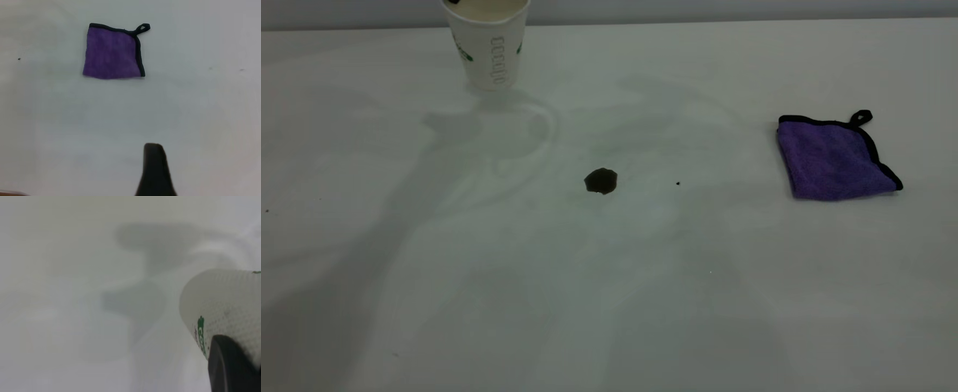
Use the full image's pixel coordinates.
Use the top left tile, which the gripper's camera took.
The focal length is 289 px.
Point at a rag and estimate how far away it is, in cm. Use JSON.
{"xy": [112, 53], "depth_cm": 56.1}
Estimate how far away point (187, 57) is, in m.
0.570
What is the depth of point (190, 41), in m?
0.590
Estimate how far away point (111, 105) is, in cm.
51.7
